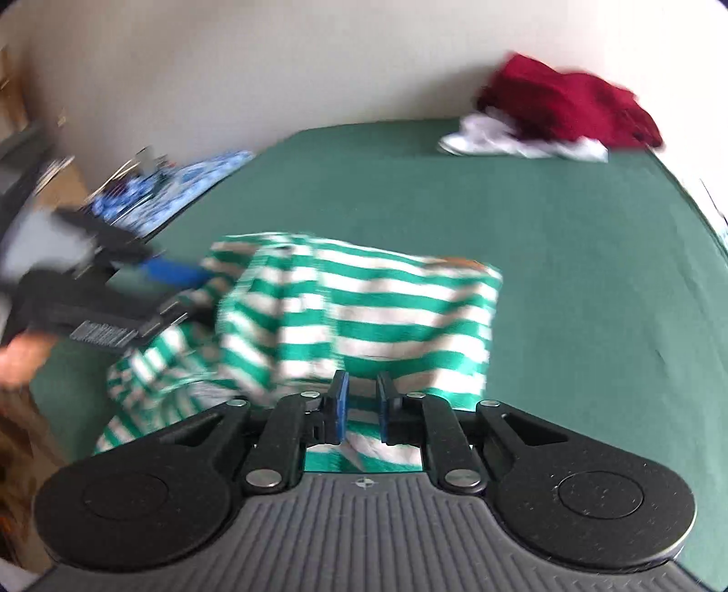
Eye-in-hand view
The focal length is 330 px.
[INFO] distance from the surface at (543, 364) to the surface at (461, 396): 2.9 inches
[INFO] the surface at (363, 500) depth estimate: 2.0 inches
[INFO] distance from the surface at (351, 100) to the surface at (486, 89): 12.0 inches
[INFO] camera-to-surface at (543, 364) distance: 7.2 inches
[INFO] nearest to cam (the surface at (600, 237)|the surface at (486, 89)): the surface at (600, 237)
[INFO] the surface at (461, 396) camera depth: 5.9 inches
